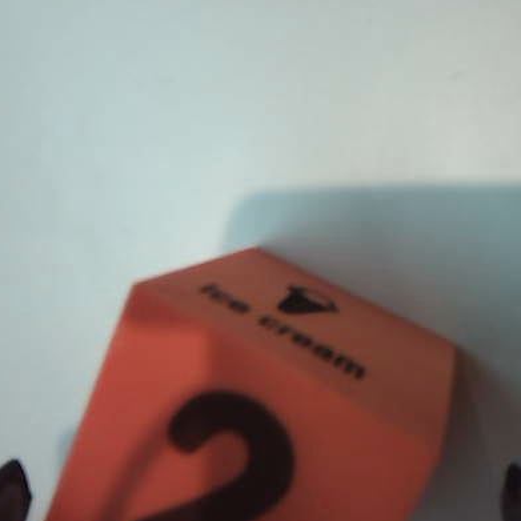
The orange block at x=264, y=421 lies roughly 16 mm from the fingertips.
